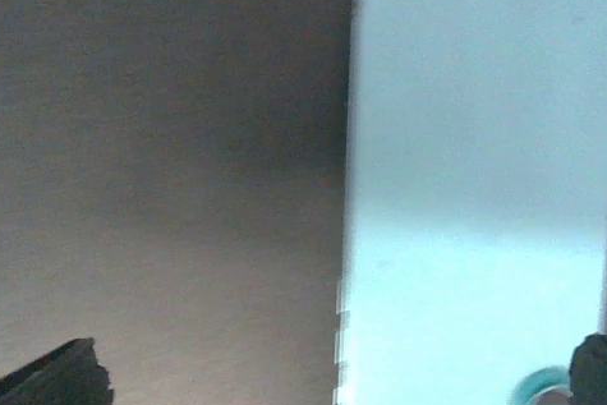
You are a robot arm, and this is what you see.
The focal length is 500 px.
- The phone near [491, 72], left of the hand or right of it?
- right
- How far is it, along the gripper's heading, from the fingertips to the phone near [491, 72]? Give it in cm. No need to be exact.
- 6 cm
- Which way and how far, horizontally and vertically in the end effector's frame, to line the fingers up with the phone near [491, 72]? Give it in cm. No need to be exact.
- right 4 cm, up 4 cm
